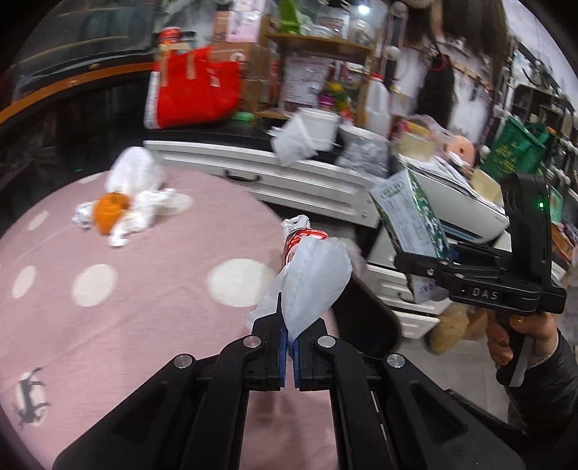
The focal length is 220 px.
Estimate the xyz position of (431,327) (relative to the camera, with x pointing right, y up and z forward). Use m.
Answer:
(0.620, -0.370, 0.772)

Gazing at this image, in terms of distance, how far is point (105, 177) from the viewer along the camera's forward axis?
1.255 ft

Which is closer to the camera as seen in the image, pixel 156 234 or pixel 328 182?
pixel 156 234

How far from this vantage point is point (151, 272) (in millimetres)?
219

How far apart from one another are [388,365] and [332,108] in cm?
79.6

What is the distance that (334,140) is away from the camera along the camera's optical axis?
517 mm

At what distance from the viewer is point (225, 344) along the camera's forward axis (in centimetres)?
17.6

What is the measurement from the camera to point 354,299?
1.607ft

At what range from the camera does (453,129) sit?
0.669 m

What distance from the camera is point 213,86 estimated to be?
0.498m

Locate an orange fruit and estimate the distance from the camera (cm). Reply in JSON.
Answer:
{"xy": [108, 211], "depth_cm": 22.7}

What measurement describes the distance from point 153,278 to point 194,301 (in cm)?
6.1

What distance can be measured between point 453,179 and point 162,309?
0.624 m

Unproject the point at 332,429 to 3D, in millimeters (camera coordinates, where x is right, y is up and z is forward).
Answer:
(34, -148, 127)

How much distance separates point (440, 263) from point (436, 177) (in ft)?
1.341

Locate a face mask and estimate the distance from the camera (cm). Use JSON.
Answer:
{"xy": [135, 170], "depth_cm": 28.7}

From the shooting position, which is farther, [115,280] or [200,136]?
[200,136]

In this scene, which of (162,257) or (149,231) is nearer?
(162,257)

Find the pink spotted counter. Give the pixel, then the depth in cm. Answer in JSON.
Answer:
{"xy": [108, 325], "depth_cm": 15.7}

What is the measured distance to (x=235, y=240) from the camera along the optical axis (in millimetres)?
280

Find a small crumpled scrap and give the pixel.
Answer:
[82, 218]
